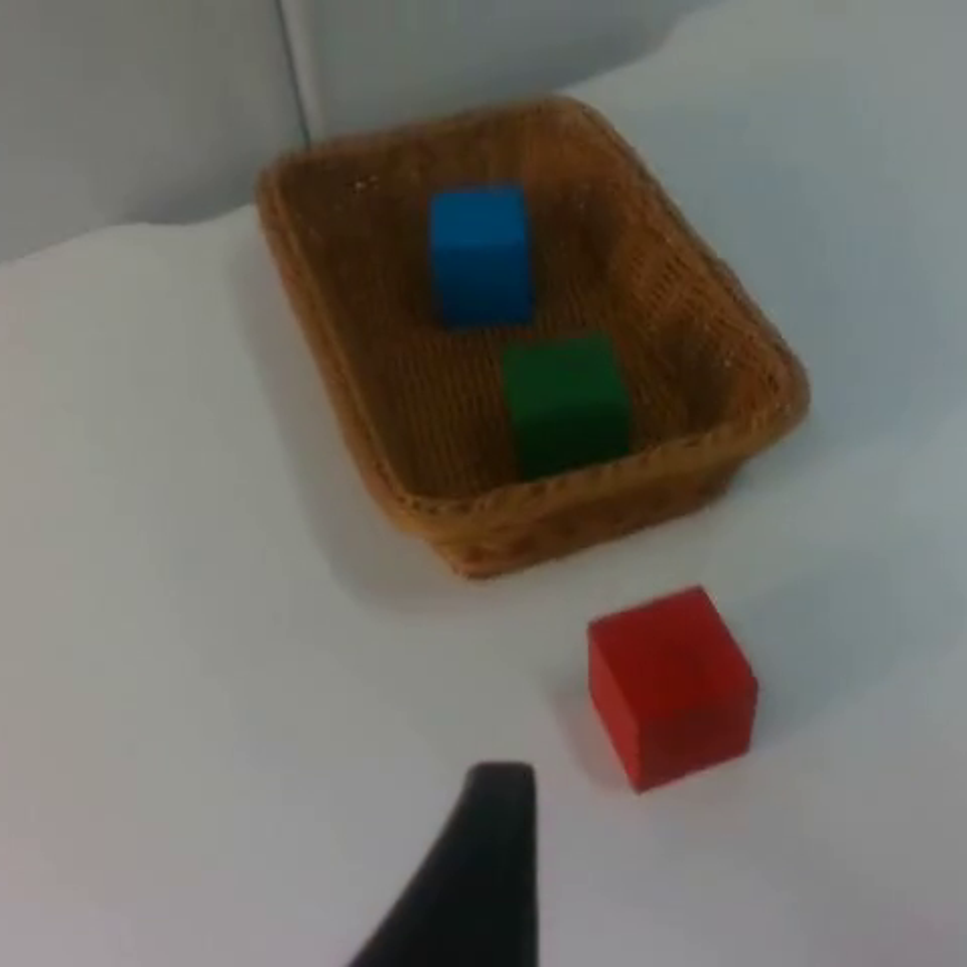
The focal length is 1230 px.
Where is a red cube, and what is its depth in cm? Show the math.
Position in the image: (675, 687)
Opposite edges: (642, 606), (703, 768)
Size in pixels = √((703 − 642)² + (768 − 606)²) = 173 px
Physical size ≈ 6.6 cm
Depth = focal length × physical size / size in pixels = 1230 × 6.6 / 173 = 46.9 cm
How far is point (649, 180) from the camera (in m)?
0.641
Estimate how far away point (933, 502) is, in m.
0.570
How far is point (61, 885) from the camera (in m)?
0.457
